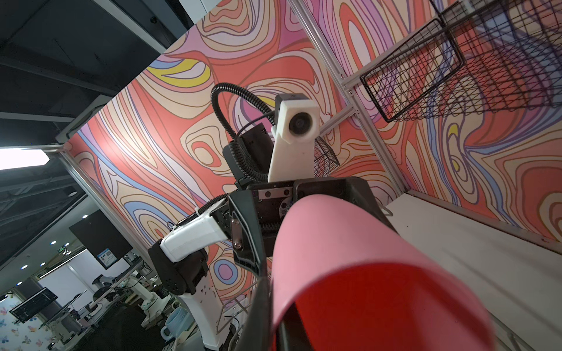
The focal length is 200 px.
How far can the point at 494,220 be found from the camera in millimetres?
490

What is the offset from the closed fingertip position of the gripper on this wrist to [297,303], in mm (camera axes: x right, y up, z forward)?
(16, -14, 11)

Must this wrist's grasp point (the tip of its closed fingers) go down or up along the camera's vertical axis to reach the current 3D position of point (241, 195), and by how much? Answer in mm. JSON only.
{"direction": "up", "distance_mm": 34}

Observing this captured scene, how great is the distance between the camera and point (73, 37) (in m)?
2.314

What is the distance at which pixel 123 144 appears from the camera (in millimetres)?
763

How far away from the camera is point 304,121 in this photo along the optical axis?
17.2cm

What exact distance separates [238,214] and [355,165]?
74.6 centimetres

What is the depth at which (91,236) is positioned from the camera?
82.4 centimetres

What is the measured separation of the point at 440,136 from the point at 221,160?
695 mm

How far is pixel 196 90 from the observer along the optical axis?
0.739m

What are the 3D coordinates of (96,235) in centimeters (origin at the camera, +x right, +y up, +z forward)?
(-73.3, -23.8, 83.2)

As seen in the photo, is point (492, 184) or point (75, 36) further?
point (75, 36)

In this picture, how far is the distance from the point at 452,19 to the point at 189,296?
67.4cm

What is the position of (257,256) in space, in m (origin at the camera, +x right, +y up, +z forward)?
(-0.008, -0.049, 0.125)

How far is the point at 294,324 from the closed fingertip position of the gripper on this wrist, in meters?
0.032

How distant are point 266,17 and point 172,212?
30.90 inches

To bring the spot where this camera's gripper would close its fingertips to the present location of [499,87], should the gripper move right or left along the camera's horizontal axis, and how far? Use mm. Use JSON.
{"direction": "right", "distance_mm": 400}

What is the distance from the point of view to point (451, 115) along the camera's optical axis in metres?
0.446

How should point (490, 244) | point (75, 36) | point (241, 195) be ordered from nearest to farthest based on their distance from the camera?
point (241, 195) → point (490, 244) → point (75, 36)

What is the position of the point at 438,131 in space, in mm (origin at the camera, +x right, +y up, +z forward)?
(437, 106, 505)

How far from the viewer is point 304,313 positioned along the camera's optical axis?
10.2 centimetres

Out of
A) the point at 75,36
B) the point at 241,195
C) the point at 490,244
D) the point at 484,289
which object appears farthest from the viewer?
the point at 75,36

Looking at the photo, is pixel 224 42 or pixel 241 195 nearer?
pixel 241 195

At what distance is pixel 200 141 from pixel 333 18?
1.954 ft

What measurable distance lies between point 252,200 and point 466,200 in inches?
26.94

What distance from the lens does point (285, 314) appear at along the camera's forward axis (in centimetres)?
6.7

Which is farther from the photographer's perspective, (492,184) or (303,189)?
(492,184)
